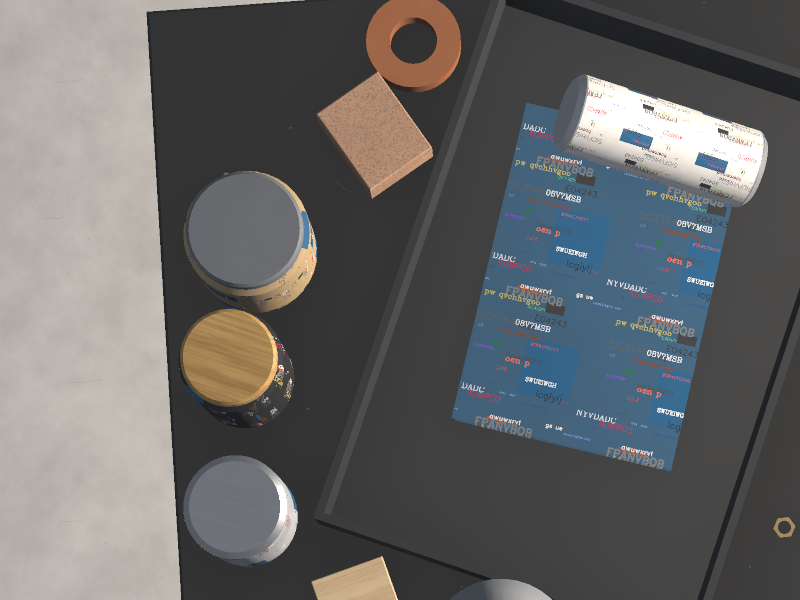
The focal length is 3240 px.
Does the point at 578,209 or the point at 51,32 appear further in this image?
the point at 51,32

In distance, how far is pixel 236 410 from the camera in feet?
6.724

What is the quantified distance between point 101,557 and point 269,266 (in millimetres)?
1055

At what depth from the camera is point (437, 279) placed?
218.4cm

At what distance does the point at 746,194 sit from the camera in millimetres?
2127

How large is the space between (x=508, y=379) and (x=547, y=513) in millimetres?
93

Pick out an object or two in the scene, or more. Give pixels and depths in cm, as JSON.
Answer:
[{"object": "jar", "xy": [236, 368], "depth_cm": 203.3}, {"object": "can", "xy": [660, 141], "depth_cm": 210.8}]

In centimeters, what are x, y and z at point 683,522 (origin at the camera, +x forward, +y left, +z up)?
(215.9, -18.9, -14.8)

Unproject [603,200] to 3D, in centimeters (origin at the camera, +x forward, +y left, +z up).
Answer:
(217.3, -13.7, 6.7)

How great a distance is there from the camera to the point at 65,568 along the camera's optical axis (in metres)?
3.074

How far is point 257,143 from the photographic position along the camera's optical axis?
220.2 centimetres

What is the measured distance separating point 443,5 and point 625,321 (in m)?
0.247

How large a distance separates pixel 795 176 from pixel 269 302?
36.6cm

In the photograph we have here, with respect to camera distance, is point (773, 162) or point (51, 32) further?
point (51, 32)

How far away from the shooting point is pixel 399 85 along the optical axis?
7.171 ft

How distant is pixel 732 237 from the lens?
2.182 m

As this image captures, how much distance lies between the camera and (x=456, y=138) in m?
2.164

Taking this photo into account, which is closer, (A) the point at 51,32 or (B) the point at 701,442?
(B) the point at 701,442
